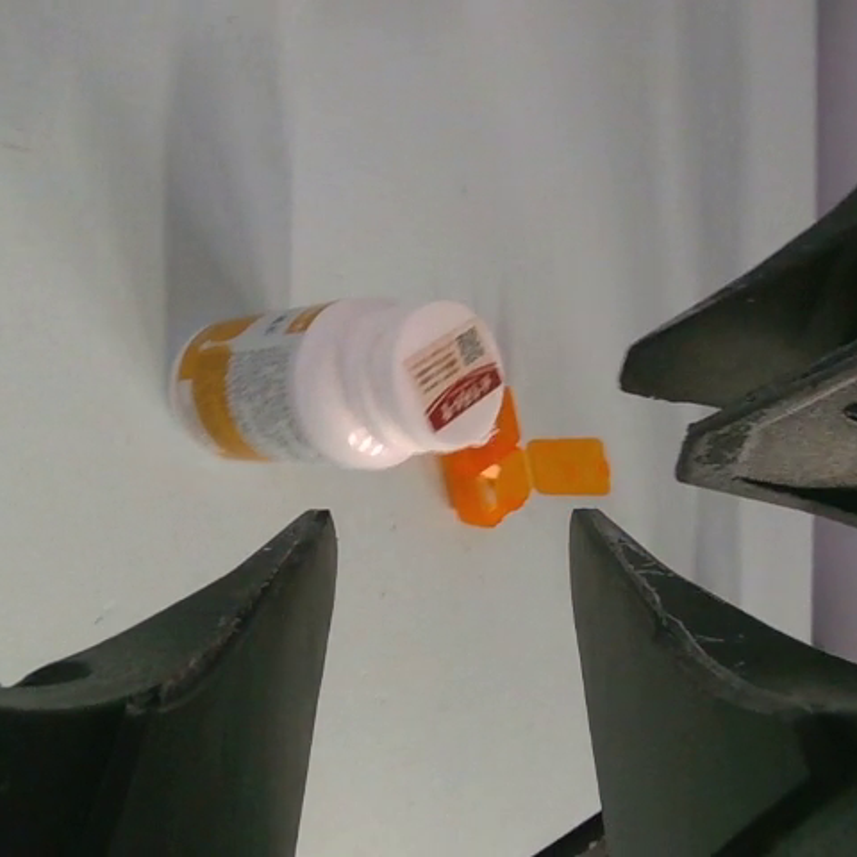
Q1. Would you say the pill bottle at (x=356, y=382) is wider than 1in? Reply YES or NO.
A1. YES.

